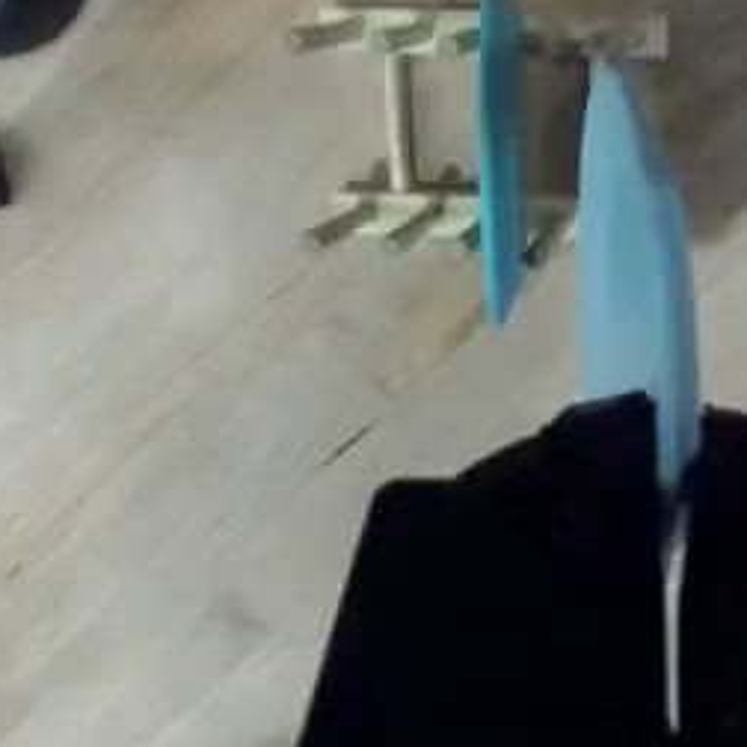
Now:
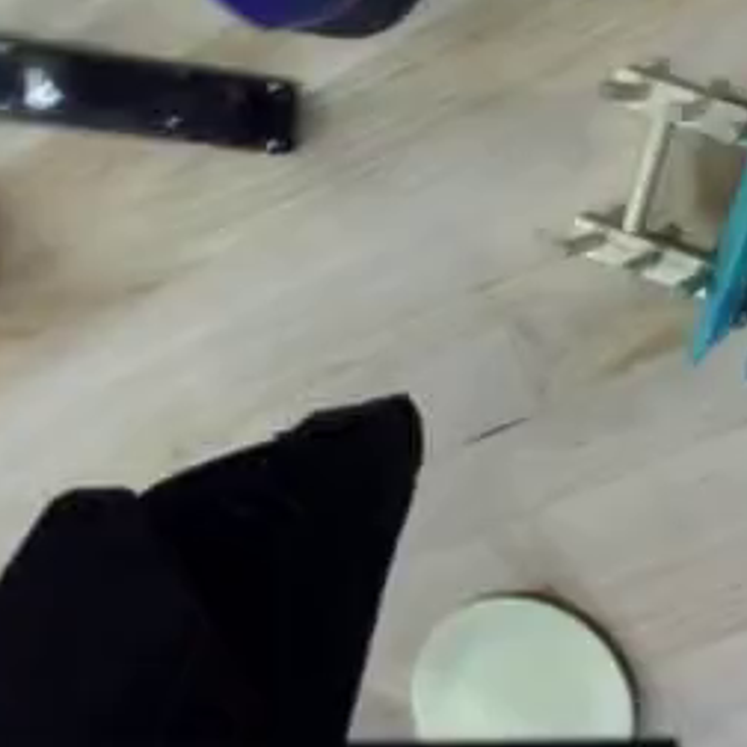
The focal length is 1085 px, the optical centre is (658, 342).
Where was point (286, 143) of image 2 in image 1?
[2, 195]
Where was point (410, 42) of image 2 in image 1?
[99, 37]
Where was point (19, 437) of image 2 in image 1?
out of view
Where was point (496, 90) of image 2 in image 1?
[217, 65]
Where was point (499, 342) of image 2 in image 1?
[319, 347]
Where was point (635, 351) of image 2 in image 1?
[471, 313]
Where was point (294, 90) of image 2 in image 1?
out of view
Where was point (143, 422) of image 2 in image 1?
out of view
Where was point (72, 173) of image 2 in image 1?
out of view
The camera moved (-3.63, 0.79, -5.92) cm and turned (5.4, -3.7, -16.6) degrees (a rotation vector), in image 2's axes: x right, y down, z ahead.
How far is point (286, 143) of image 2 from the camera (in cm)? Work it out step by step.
Same point in image 1: (2, 195)
Lens distortion: small
With the camera's turn undone = (2, 195) rotated by (-5.4, 3.7, 16.6) degrees = (153, 138)
Disparity in x = 153 - 286 = -133 px
Pixels from centre = 153 - 658 = -505 px
Depth = (focal length · move right - pixels from centre · move ahead) / disparity = (1085 · (-3.63) - (-505) · (-5.92)) / (-133) = (-3938.55 - 2989.6) / (-133) = -6928.15 / (-133) = 52.1 cm
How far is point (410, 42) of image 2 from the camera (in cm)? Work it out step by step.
Same point in image 1: (99, 37)
Lens distortion: small
With the camera's turn undone = (99, 37) rotated by (-5.4, 3.7, 16.6) degrees = (287, 22)
Disparity in x = 287 - 410 = -123 px
Pixels from centre = 287 - 658 = -371 px
Depth = (focal length · move right - pixels from centre · move ahead) / disparity = (1085 · (-3.63) - (-371) · (-5.92)) / (-123) = (-3938.55 - 2196.32) / (-123) = -6134.87 / (-123) = 49.9 cm
